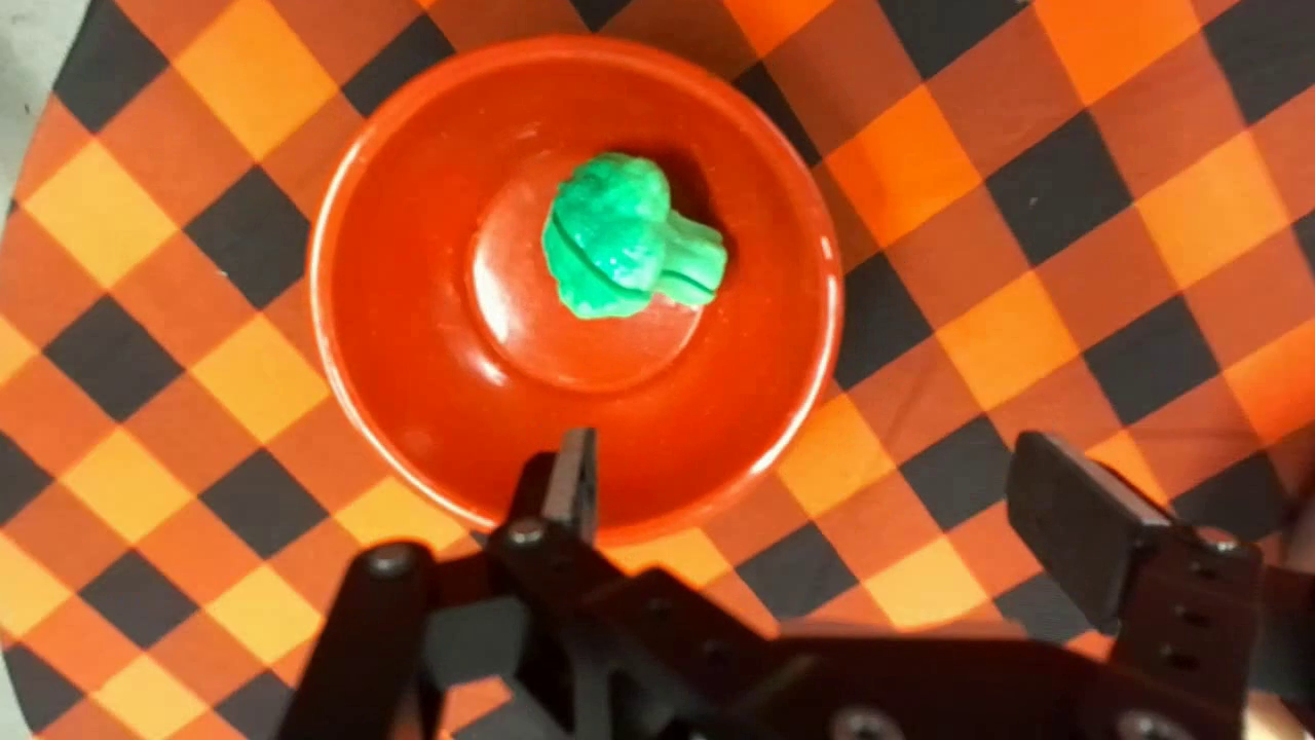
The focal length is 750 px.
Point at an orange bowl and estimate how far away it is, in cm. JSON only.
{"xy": [401, 268], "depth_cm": 26.9}
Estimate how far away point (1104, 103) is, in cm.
25.9
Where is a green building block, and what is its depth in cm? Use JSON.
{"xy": [611, 236], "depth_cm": 22.4}
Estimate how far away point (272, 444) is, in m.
0.32
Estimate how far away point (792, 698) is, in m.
0.08
